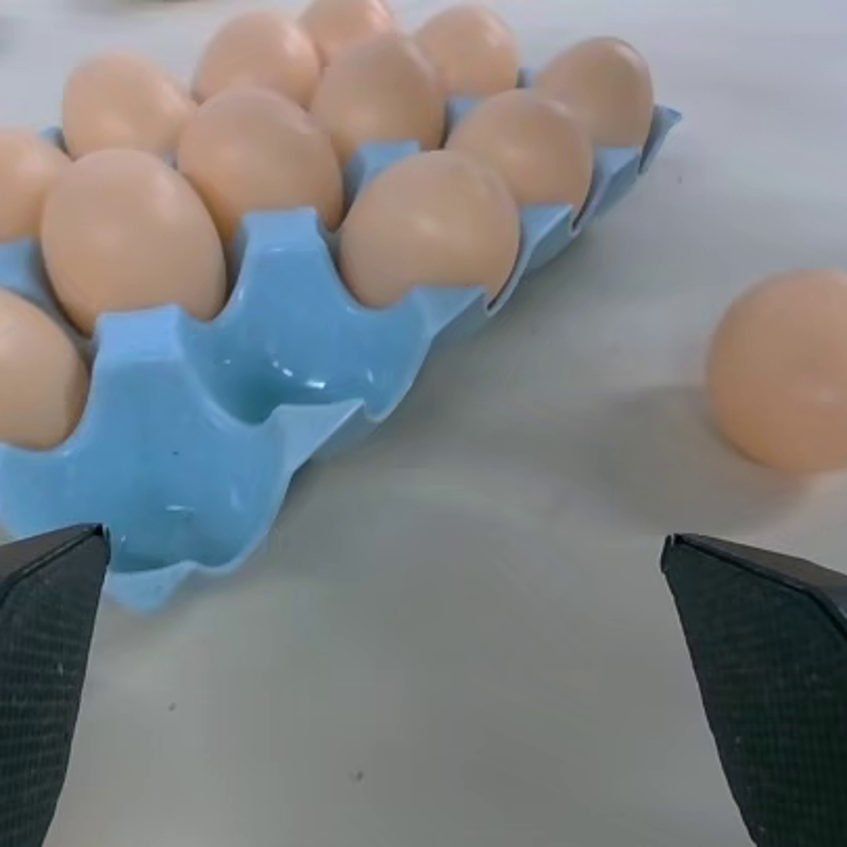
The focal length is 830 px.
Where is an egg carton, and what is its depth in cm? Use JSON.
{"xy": [208, 413], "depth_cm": 16.3}
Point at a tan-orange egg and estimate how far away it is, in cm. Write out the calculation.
Position in the image: (816, 356)
Edges: (813, 270), (813, 473)
Size in pixels = 473 - 270 = 203 px
Physical size: about 4.2 cm
Depth = focal length * physical size / size in pixels = 830 * 4.2 / 203 = 17.2 cm
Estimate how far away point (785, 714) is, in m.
0.078
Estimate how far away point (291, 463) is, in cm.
14.5
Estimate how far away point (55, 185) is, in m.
0.178
